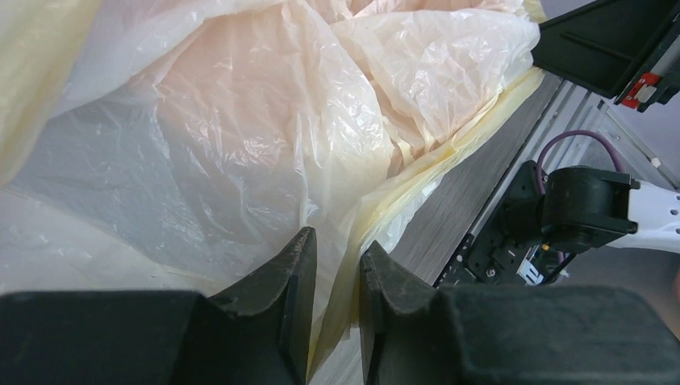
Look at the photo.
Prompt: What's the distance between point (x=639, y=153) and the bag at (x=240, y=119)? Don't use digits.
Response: Seven hundred nine millimetres.

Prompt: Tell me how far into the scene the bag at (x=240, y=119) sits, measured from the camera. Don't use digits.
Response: One hundred eighty-nine millimetres.

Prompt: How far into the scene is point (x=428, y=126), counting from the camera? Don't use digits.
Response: One hundred sixty-three millimetres.

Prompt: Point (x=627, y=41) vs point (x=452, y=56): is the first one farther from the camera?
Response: Yes.

